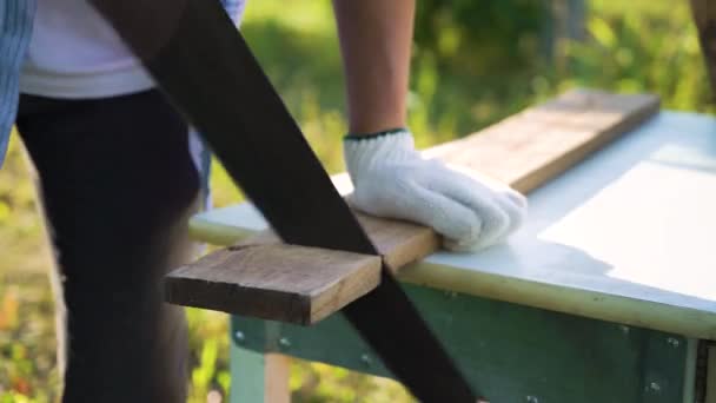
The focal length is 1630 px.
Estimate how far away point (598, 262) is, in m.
1.388
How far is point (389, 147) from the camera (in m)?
1.417
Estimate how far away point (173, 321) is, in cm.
155.3
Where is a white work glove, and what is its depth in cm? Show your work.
Pixel: (429, 191)
Opposite edges: (344, 153), (514, 229)
Span in pixels = √((514 - 344)² + (229 - 153)²) = 186 px
Real span ≈ 15.8 cm
Depth = focal length × real span / span in pixels = 1630 × 15.8 / 186 = 138.5 cm
